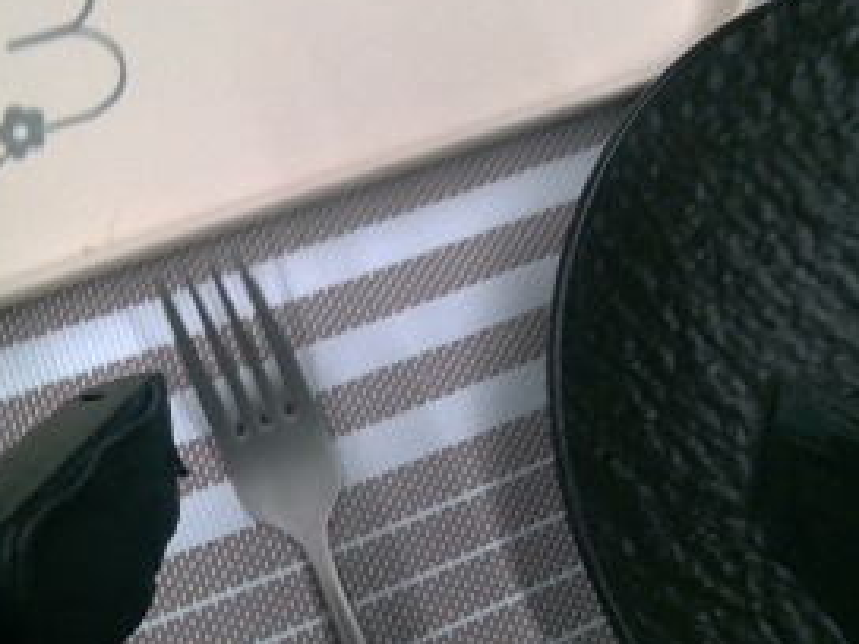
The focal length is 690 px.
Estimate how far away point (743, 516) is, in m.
0.15
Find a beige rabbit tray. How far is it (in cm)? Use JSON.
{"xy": [1, 131], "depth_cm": 15.9}
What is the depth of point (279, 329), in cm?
15.9
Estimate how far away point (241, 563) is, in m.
0.15
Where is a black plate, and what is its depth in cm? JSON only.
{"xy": [825, 232], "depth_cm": 16.8}
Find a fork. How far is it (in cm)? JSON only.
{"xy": [273, 434], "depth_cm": 15.6}
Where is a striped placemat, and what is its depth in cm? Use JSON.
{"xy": [405, 269], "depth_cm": 16.7}
